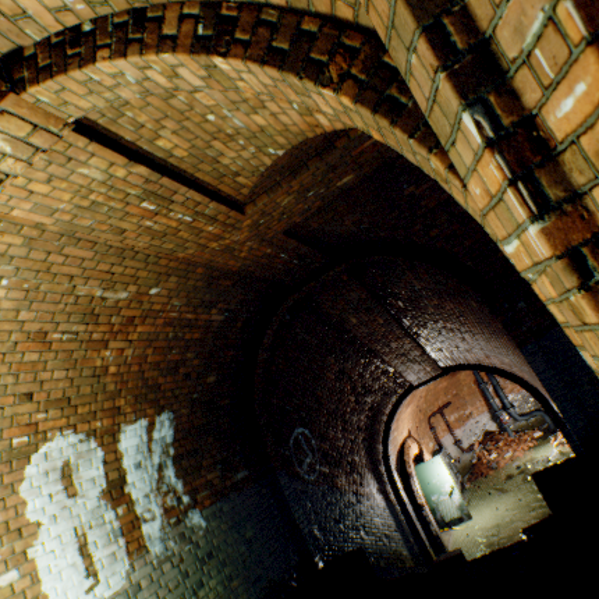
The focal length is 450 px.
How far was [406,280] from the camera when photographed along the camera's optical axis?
767cm

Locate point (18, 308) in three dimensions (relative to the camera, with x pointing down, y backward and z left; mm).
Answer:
(83, -3802, 2233)

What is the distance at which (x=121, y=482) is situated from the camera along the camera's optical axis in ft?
16.0

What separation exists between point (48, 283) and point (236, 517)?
3.98m

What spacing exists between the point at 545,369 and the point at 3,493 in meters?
5.95

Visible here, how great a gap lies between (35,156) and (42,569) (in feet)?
11.0

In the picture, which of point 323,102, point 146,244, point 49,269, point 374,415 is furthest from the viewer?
point 374,415

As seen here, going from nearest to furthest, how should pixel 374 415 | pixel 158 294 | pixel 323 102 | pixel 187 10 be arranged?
1. pixel 323 102
2. pixel 187 10
3. pixel 158 294
4. pixel 374 415

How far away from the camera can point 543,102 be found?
0.88m

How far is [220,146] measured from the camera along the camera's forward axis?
11.1ft

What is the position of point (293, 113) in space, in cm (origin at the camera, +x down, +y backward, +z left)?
(-112, -274, 3)

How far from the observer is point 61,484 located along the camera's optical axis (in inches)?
169

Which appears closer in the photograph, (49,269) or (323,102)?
(323,102)

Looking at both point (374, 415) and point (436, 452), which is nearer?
point (374, 415)

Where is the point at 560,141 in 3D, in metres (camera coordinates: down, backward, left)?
(-0.33, -0.89, -0.55)

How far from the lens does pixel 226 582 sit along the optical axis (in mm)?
5358

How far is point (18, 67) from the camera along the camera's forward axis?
2.28 meters

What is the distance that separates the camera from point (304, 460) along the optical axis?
829 cm

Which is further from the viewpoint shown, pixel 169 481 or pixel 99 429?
pixel 169 481

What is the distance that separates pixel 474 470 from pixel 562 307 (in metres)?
18.6

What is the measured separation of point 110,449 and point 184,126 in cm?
350

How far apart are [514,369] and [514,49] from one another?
1020cm

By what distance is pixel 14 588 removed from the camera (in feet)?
11.9
